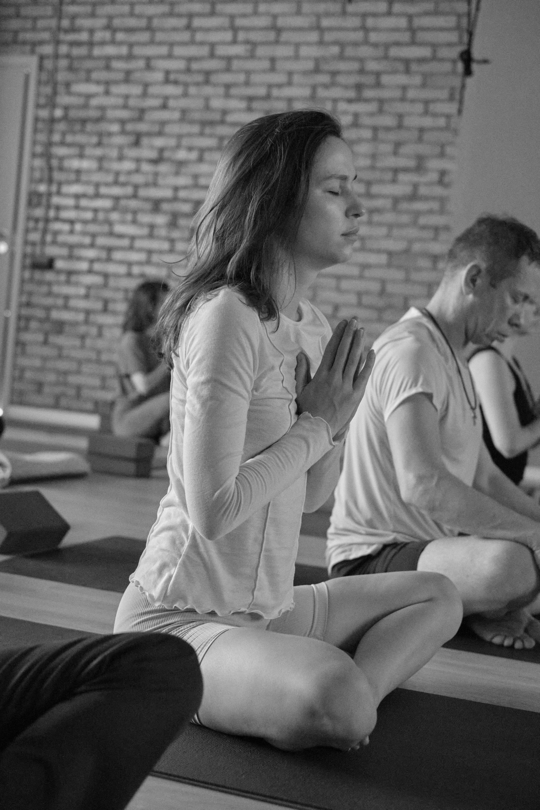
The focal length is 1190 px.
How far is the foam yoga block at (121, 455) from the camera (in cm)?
513.2
